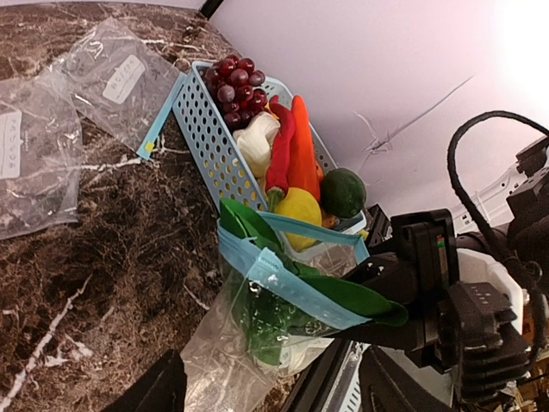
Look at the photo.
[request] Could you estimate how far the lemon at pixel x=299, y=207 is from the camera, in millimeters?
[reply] 320 millimeters
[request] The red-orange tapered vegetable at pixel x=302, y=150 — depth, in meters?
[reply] 0.400 meters
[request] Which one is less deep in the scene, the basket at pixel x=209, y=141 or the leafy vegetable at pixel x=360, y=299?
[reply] The leafy vegetable
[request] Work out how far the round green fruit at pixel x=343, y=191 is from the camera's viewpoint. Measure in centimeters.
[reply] 40.1 centimeters
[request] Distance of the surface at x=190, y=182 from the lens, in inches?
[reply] 14.4 inches
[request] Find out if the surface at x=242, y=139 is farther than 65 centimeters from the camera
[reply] No
